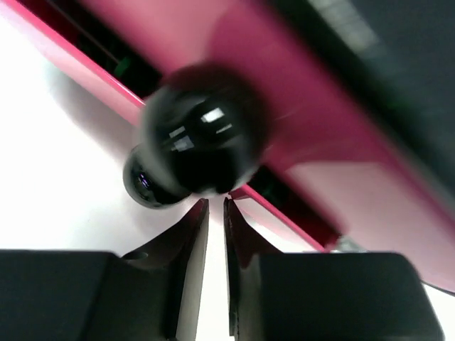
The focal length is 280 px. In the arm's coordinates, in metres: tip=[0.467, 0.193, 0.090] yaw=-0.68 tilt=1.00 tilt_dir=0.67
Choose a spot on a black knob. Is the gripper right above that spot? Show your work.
Black knob: pixel (202, 135)
Going straight down, the gripper lands at: (190, 202)
Gap right in the image ~ -0.024 m, after correcting for the viewing angle (in raw pixels, the point is right of the landing spot)
Gap up in the image ~ 0.023 m
Image right, in the arm's axes = (cos(yaw), sin(yaw)) = (cos(-0.68), sin(-0.68)) = (0.778, -0.629)
Image up, in the arm's axes = (-sin(yaw), cos(yaw)) = (0.629, 0.778)
Move = gap right * image right + gap up * image up = -0.024 * (0.778, -0.629) + 0.023 * (0.629, 0.778) = (-0.004, 0.033) m
Target = tip + move = (0.467, 0.193) + (-0.004, 0.033) = (0.463, 0.226) m
Length of the move = sqrt((-0.004)**2 + 0.033**2) = 0.033 m
Lined up (within 0.02 m)? 0.033 >= 0.02, so no
